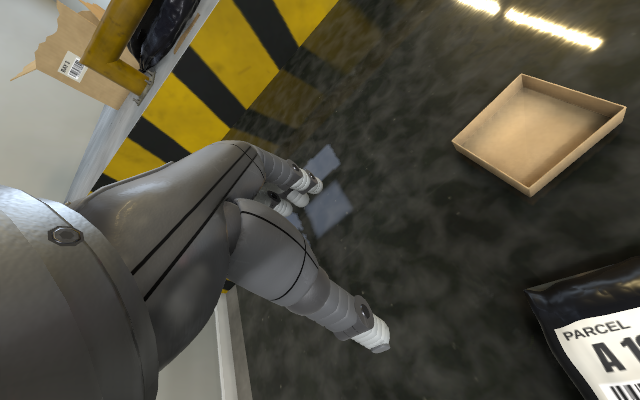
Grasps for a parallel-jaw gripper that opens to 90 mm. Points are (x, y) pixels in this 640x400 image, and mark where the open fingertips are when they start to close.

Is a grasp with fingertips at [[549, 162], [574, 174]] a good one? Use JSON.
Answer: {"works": true}

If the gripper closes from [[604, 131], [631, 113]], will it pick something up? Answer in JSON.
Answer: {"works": false, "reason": "finger_hits_object"}

